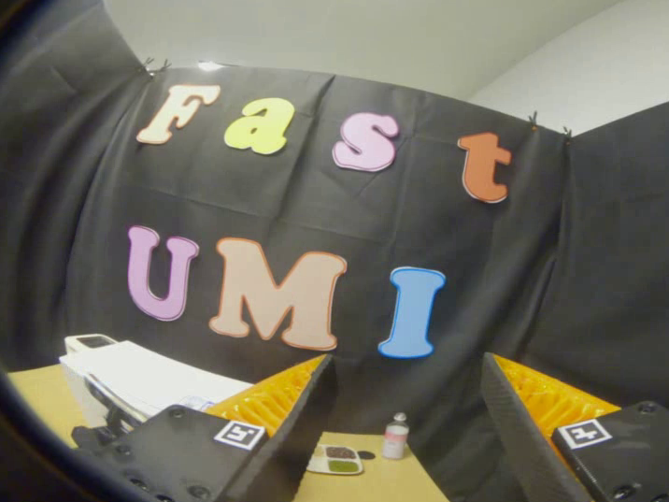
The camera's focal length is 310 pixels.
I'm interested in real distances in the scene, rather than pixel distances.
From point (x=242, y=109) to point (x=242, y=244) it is 19.9 inches.
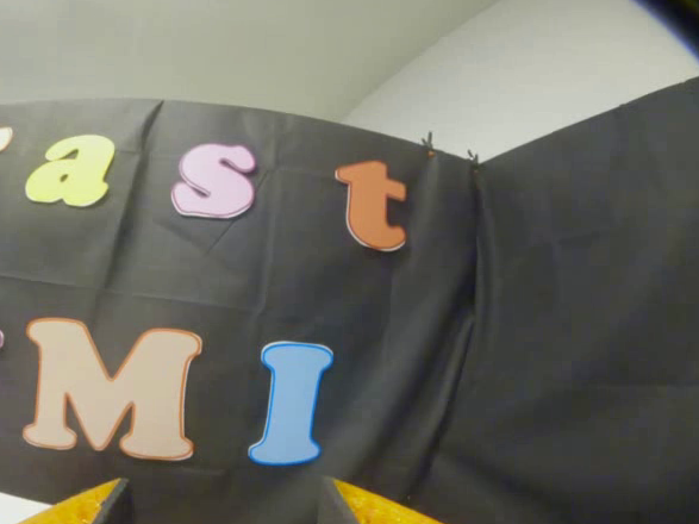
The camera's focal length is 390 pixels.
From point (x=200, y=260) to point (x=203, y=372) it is 10.3 inches.
